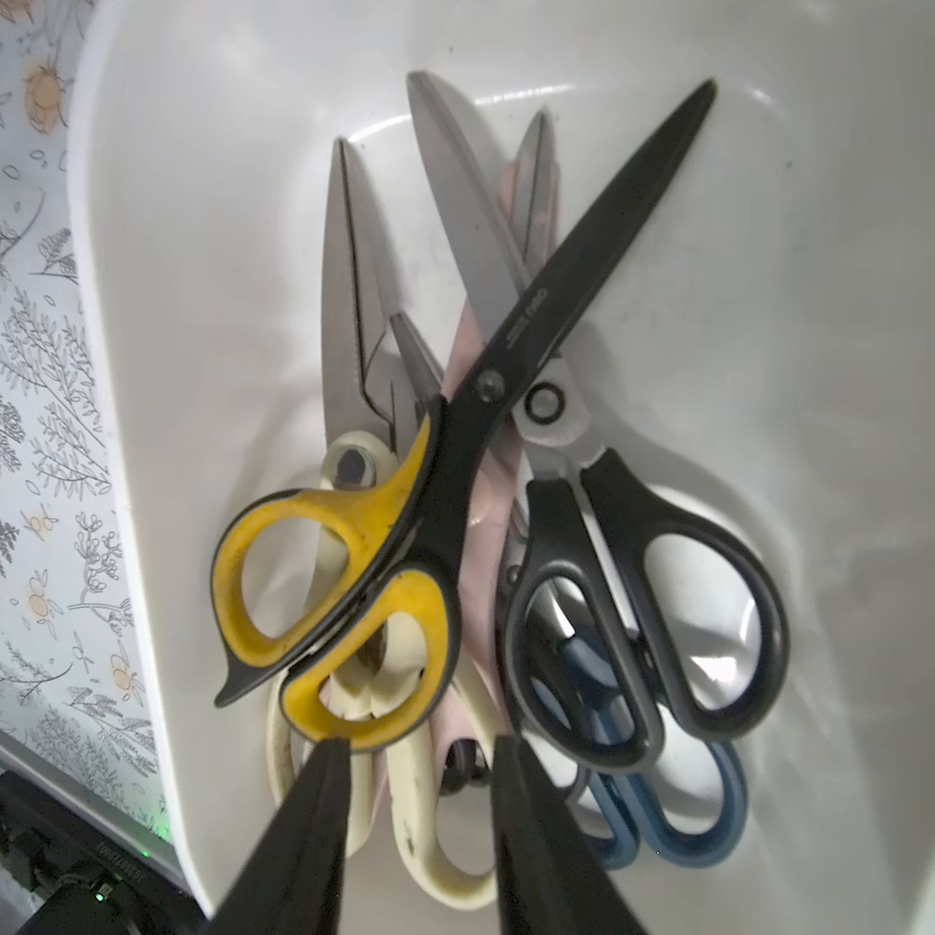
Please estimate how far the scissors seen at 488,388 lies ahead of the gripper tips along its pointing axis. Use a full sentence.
Along the gripper's pointing direction, the scissors seen at 488,388 lie ahead of the fingertips by 5.7cm.

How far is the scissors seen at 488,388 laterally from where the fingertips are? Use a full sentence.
The off-center distance of the scissors seen at 488,388 from the gripper centerline is 1.5cm to the right.

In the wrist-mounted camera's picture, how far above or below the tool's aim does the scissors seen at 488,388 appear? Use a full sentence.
Aligning the fingers with the scissors seen at 488,388, as seen in the wrist camera, takes a vertical move of 4.8cm up.

